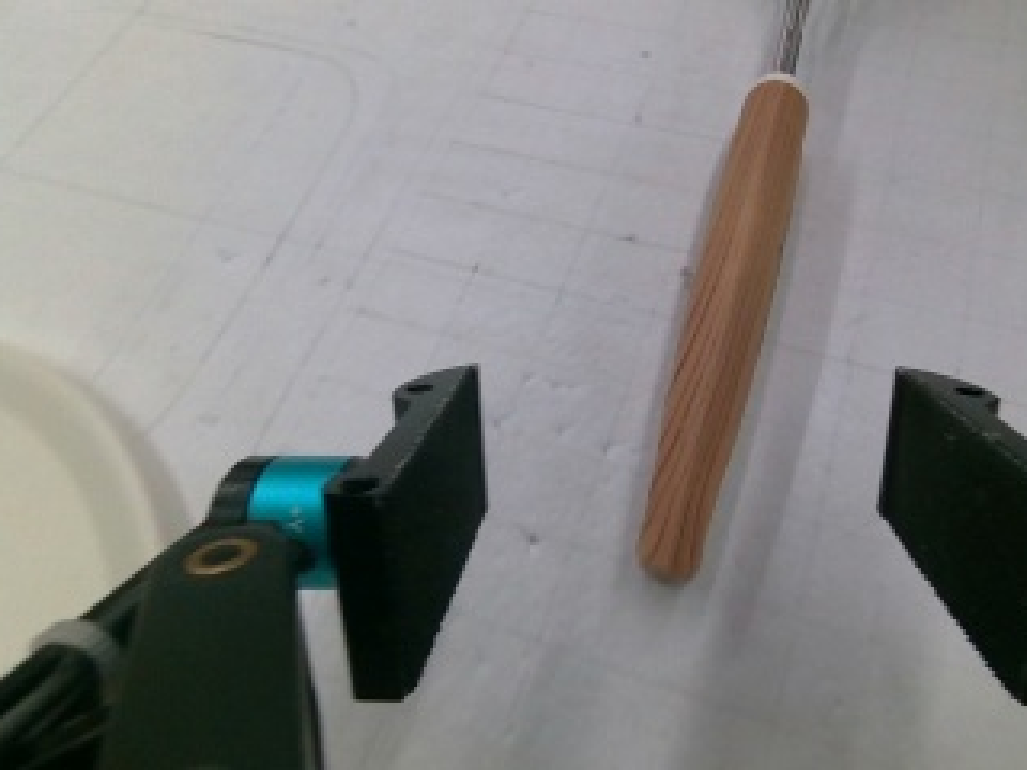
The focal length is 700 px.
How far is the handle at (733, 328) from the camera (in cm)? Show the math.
True span: about 1.7 cm
Endpoints: (688, 318), (763, 336)
Apparent span = sqrt((763 - 688)^2 + (336 - 318)^2) = 77 px
Depth = focal length * true span / apparent span = 700 * 1.7 / 77 = 15.5 cm
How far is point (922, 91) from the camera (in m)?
0.199
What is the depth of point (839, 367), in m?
0.162
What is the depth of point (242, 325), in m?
0.176
